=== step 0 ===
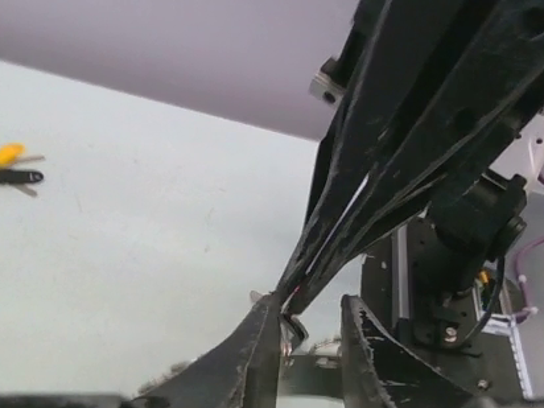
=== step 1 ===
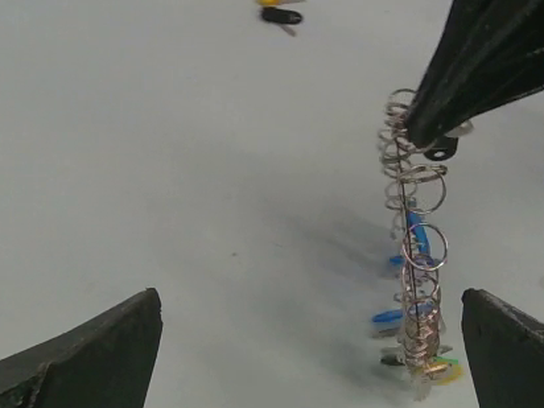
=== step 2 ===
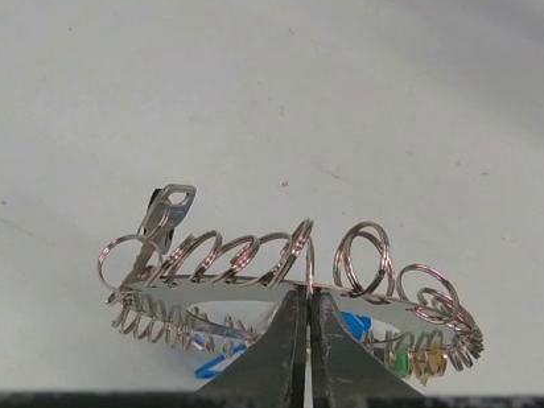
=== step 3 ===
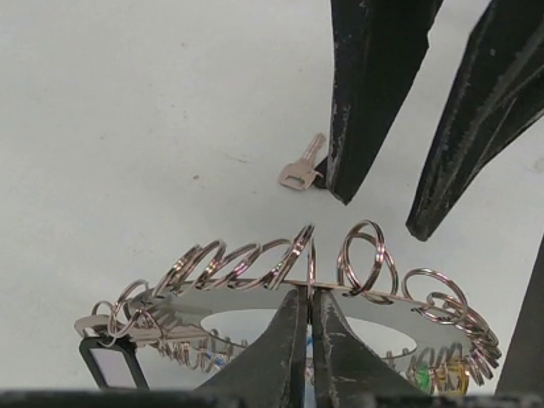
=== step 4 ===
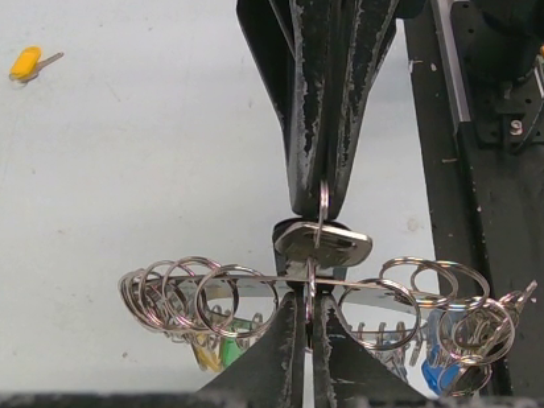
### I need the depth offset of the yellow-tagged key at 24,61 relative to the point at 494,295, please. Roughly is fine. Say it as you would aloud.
One hundred ninety-seven millimetres.

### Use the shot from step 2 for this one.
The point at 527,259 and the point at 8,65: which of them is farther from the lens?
The point at 8,65.

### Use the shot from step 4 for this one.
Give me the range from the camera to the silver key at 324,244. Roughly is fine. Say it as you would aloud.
One hundred forty-five millimetres.

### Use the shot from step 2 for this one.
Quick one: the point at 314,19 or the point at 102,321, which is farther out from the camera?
The point at 314,19.

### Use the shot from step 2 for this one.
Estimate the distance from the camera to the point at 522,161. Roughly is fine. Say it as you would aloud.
Three hundred seventy-two millimetres.

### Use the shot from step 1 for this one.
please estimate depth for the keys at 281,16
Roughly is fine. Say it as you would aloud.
Six hundred ten millimetres.

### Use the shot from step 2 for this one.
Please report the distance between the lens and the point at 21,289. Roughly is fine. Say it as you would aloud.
Three hundred fifty-four millimetres.

